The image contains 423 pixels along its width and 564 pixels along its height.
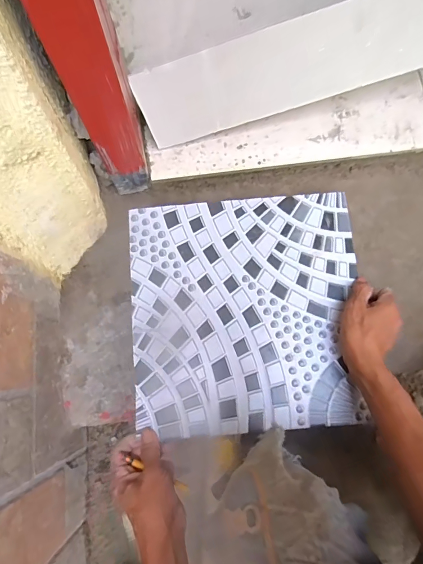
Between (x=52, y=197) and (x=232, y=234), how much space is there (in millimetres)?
241

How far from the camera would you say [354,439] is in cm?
45.6

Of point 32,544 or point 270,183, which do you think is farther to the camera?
point 270,183

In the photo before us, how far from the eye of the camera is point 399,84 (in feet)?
1.80

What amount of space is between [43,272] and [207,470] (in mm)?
386

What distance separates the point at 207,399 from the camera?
48.7 centimetres

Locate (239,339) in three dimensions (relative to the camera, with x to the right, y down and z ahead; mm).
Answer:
(38, 77, 508)

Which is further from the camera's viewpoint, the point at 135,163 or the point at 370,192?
the point at 370,192

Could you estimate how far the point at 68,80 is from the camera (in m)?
0.34

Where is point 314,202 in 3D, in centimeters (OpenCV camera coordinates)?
(15.2, -11.7, 55.2)

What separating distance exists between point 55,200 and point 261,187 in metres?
0.30

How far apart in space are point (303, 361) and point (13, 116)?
0.42 m

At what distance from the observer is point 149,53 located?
1.864 ft

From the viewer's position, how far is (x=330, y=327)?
511 mm

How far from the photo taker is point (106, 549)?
59.6cm

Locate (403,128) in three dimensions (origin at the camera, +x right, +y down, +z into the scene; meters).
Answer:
(0.277, -0.223, 0.544)

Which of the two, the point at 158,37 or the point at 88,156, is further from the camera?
the point at 158,37

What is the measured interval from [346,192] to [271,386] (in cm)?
31.4

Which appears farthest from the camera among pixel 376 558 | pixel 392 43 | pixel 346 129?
pixel 346 129

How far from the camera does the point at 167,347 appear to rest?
50.3cm

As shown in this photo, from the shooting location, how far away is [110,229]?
57.8 centimetres

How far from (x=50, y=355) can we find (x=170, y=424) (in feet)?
0.61

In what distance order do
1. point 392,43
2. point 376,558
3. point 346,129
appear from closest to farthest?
point 376,558 → point 392,43 → point 346,129
